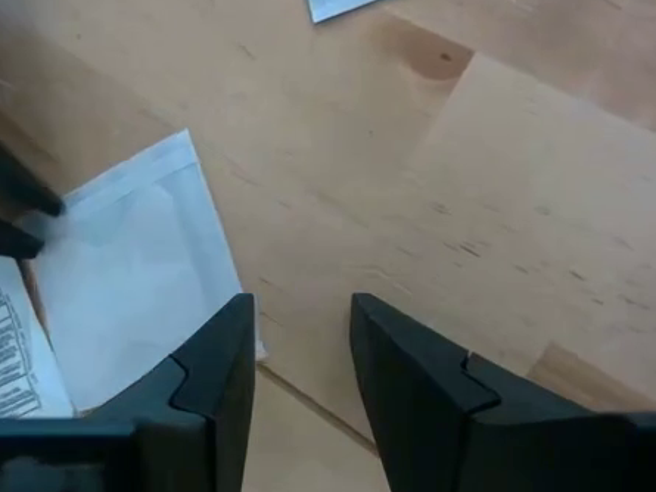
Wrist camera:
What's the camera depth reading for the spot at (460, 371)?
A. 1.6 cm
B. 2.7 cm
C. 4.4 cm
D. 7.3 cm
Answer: D. 7.3 cm
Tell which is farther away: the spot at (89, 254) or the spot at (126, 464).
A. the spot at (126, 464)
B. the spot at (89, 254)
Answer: B. the spot at (89, 254)
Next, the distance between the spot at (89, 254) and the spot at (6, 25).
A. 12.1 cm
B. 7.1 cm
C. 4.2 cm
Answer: B. 7.1 cm
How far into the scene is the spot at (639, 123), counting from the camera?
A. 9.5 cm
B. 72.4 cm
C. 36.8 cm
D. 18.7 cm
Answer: A. 9.5 cm
